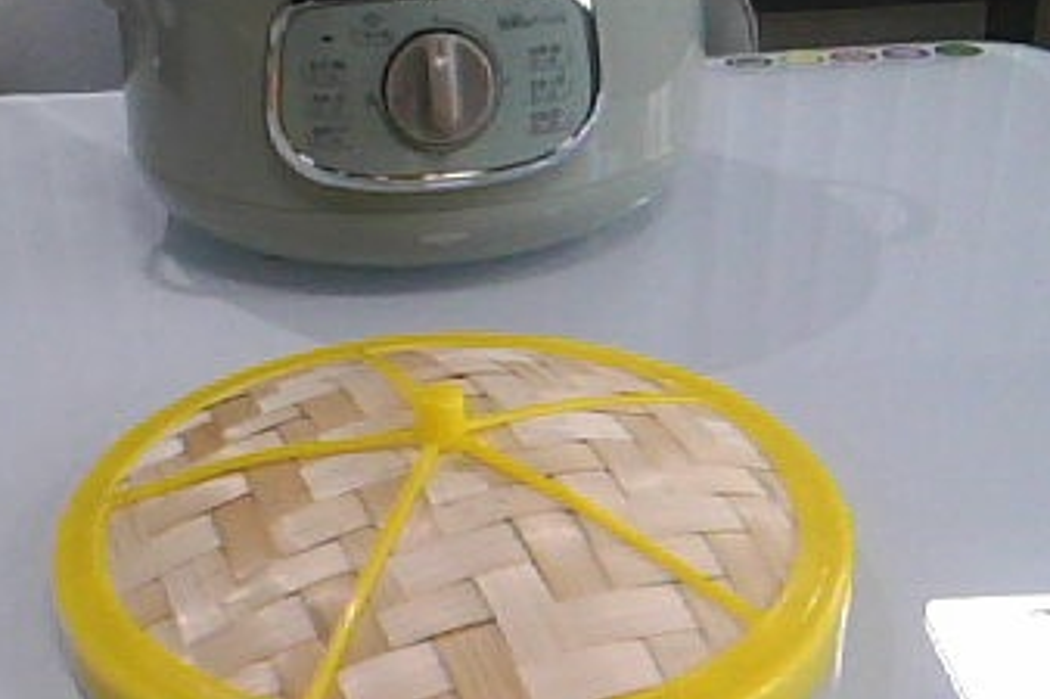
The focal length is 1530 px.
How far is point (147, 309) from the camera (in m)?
0.602
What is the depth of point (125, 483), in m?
0.445
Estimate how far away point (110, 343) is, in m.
0.579
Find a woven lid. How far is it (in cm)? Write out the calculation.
Location: (380, 557)
Opposite edges: (61, 594), (849, 555)
Span in pixels = √((849 − 61)² + (594 − 555)²) = 789 px
True span ≈ 20.7 cm
Distance = focal length × true span / span in pixels = 1530 × 20.7 / 789 = 40.1 cm
